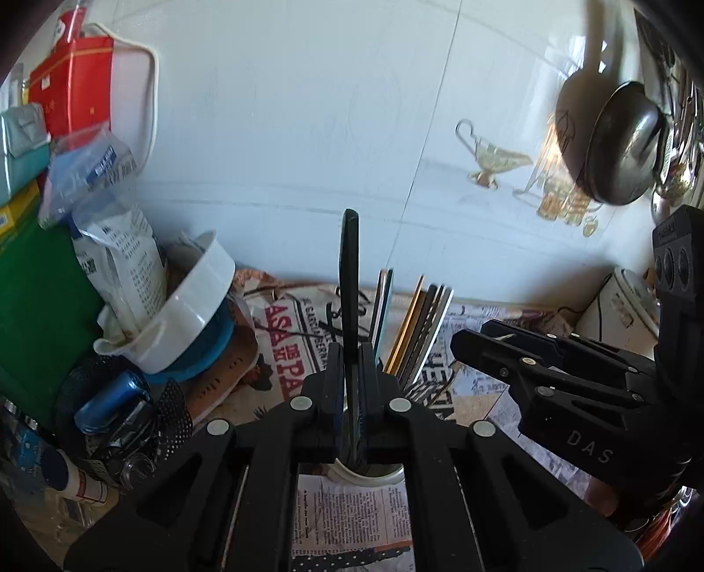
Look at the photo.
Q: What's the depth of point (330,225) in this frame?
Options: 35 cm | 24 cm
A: 35 cm
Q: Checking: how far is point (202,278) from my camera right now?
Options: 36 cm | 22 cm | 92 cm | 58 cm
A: 22 cm
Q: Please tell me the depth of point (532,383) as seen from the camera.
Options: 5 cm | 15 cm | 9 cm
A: 9 cm
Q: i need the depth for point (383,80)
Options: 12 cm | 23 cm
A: 23 cm
